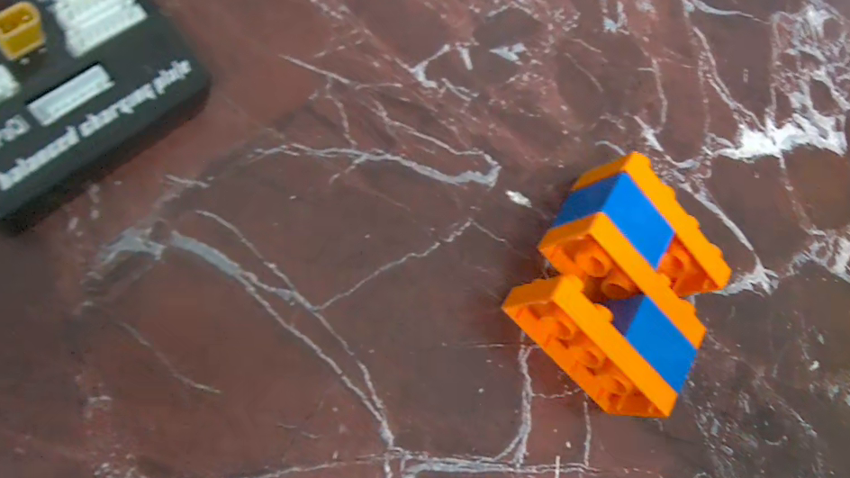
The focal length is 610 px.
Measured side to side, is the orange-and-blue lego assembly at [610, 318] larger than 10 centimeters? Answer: Nope
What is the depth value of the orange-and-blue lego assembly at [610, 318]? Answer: 21.6 centimeters
